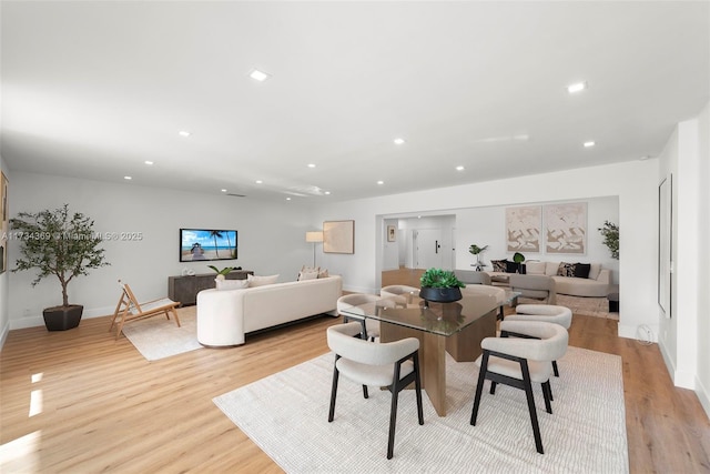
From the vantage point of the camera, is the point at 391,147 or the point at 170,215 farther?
the point at 170,215

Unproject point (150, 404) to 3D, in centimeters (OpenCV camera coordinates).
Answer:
(-175, 143, 254)

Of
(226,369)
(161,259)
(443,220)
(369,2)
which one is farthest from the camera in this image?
(443,220)

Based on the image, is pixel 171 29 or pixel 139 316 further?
pixel 139 316

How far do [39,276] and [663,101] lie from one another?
26.5ft

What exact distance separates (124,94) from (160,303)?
3.58 m

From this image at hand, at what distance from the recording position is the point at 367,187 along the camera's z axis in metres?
6.11

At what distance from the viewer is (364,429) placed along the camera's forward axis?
220 cm

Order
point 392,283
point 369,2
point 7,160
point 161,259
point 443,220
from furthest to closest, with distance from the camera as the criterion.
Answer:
1. point 443,220
2. point 392,283
3. point 161,259
4. point 7,160
5. point 369,2

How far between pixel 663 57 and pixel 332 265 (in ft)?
25.3

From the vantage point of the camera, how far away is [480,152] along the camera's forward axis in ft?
12.2

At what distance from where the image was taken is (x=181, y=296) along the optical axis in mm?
6125

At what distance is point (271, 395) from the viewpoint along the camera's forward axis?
105 inches

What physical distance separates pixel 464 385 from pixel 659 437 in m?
1.33

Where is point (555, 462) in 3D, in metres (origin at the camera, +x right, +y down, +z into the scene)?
(1.25, 1.41, 1.86)

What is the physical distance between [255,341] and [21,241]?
424 cm

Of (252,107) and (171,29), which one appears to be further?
(252,107)

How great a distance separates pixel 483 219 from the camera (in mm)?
9305

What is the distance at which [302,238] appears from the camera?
355 inches

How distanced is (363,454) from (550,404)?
1685mm

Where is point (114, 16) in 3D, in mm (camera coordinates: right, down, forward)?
(-1164, -1070, 1441)

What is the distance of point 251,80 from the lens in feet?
6.70

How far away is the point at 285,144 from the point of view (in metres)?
3.45
